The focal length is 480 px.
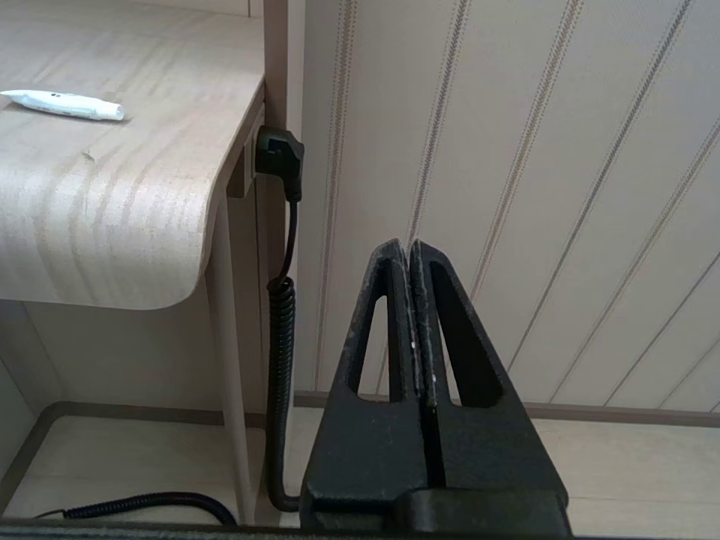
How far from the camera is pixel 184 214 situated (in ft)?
0.806

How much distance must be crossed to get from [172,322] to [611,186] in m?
0.669

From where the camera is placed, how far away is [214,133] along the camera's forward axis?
30.0cm

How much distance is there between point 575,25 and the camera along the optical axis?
0.497 meters

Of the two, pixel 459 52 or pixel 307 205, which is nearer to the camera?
pixel 459 52

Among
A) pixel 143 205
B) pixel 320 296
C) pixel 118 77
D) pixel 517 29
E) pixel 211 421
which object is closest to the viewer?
pixel 143 205

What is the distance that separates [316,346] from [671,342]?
2.015 ft

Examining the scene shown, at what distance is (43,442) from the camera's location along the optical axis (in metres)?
0.874

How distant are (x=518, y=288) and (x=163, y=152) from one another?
594 mm

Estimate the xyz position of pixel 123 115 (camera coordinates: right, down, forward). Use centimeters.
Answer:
(-14.9, -9.8, 30.4)

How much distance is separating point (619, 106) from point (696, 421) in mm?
742

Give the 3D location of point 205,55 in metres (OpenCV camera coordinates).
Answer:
(-0.128, -0.178, 0.400)

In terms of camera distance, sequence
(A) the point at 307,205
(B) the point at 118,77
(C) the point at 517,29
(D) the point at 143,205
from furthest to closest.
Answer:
(A) the point at 307,205, (C) the point at 517,29, (B) the point at 118,77, (D) the point at 143,205

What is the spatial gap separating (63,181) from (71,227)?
0.028m

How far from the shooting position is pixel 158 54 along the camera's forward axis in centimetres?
39.9

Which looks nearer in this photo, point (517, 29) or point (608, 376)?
point (517, 29)

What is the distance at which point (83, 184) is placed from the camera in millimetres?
252

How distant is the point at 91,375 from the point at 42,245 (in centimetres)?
72.2

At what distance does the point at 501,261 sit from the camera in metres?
0.707

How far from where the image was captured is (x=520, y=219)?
2.156 ft

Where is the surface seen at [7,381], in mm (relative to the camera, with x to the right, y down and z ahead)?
(-605, 191, 827)

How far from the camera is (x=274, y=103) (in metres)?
0.393

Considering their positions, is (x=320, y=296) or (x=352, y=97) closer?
(x=352, y=97)
